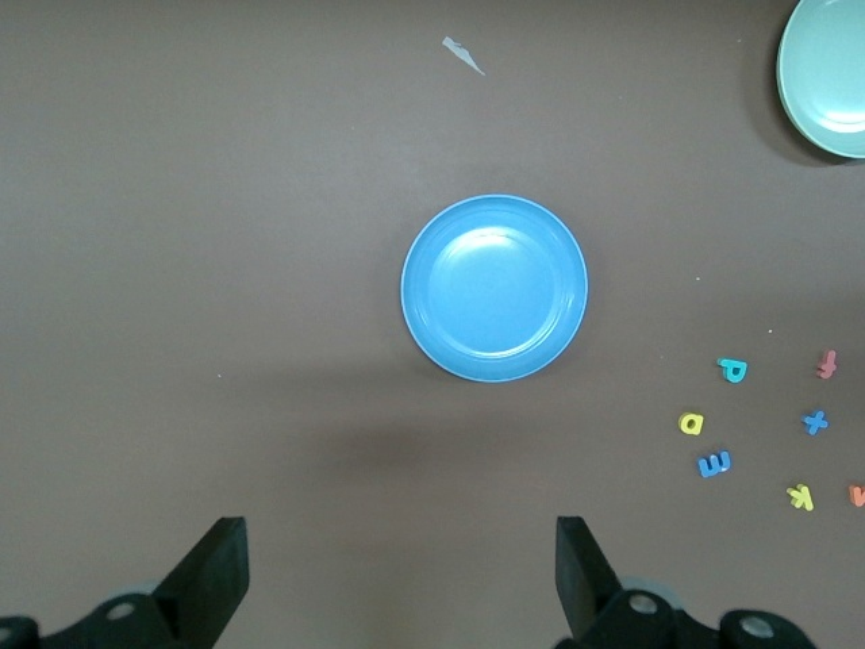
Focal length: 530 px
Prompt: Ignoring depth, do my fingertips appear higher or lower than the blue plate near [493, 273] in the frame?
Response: lower

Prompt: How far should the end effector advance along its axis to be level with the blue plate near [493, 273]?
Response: 0.409 m

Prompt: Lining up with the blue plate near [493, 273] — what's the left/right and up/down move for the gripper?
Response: 0.071 m to the right, 0.088 m up

